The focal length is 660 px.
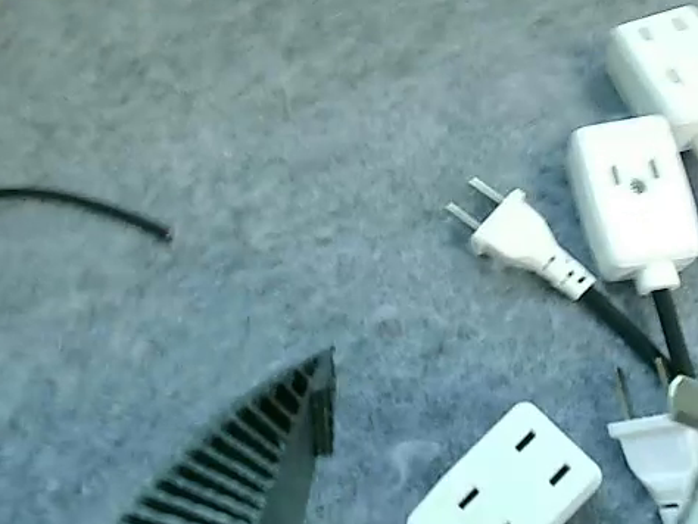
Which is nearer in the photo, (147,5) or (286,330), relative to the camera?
(286,330)

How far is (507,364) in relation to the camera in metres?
0.193

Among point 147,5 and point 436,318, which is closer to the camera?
point 436,318

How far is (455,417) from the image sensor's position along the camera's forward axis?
0.191 m

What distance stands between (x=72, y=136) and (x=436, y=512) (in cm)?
19.8

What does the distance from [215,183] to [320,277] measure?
0.056 metres

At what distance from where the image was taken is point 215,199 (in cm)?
23.7

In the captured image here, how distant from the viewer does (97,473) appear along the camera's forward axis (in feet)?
0.683

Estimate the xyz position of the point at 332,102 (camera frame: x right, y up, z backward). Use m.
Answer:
(-0.006, 0.058, -0.242)

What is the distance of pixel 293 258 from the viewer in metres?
0.221

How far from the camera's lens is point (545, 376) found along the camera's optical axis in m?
0.190

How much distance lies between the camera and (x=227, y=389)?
0.686ft

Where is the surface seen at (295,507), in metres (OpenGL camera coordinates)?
(-0.009, -0.040, -0.107)

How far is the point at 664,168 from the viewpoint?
7.65 inches

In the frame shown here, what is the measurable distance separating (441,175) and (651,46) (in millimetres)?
79

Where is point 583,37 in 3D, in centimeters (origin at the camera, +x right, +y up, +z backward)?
(8.1, 7.8, -23.0)

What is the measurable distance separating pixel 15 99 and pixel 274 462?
240 millimetres

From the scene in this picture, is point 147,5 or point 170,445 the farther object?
point 147,5

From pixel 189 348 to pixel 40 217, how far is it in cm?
8.5

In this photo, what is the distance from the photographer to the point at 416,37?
24.4cm

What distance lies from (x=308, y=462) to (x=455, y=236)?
0.114 metres
